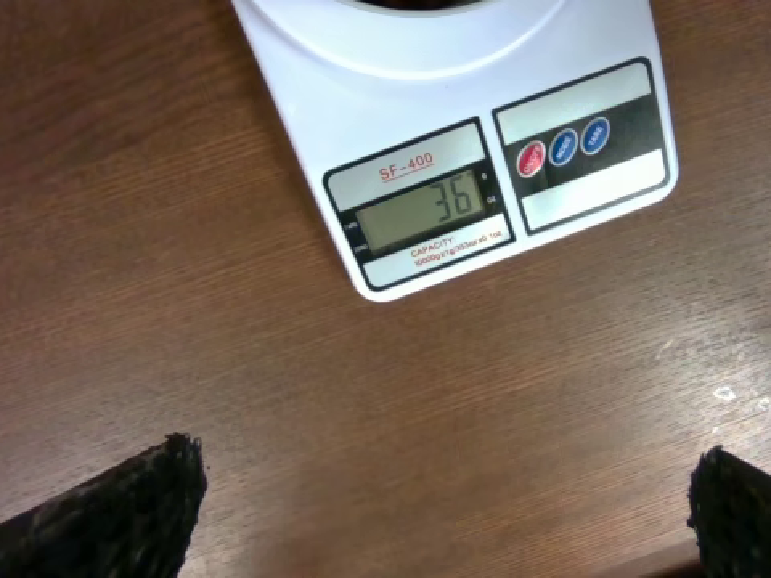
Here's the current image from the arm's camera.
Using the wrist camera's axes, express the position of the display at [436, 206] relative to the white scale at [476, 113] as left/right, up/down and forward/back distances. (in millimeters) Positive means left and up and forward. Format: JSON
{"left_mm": 17, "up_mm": -36, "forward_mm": 11}

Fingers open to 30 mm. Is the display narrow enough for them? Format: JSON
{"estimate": true}

